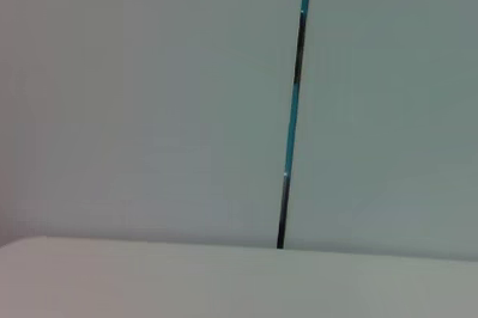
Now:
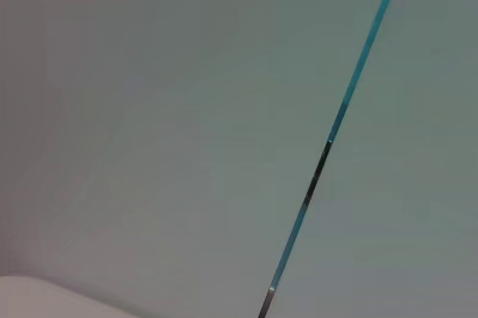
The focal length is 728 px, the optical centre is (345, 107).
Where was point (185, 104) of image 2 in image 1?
[131, 16]
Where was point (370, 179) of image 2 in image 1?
[358, 40]
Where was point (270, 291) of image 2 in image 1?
[285, 176]
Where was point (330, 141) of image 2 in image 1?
[303, 11]
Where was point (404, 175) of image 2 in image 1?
[393, 24]
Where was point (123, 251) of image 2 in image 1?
[122, 184]
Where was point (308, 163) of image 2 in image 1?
[287, 41]
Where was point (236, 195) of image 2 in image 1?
[221, 96]
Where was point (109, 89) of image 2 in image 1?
[41, 22]
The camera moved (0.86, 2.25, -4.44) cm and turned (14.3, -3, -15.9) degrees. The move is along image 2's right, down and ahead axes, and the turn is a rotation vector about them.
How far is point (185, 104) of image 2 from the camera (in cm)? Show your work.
In image 1: (131, 16)
Lens distortion: small
With the camera's turn undone = (131, 16) rotated by (-14.3, 3, 15.9) degrees = (181, 147)
Shift in y = 147 − 104 = 43 px
Pixels from centre = 147 − 107 = 40 px
Depth = (focal length × move down − pixels from centre × move ahead) ÷ shift = (728 × 2.25 − 40 × (-4.44)) ÷ 43 = (1638 − (-177.6)) ÷ 43 = 1815.6 ÷ 43 = 42.2 cm
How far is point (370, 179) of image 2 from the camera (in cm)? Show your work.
In image 1: (358, 40)
Lens distortion: small
With the camera's turn undone = (358, 40) rotated by (-14.3, 3, 15.9) degrees = (389, 232)
Shift in y = 232 − 179 = 53 px
Pixels from centre = 232 − 107 = 125 px
Depth = (focal length × move down − pixels from centre × move ahead) ÷ shift = (728 × 2.25 − 125 × (-4.44)) ÷ 53 = (1638 − (-555)) ÷ 53 = 2193 ÷ 53 = 41.4 cm
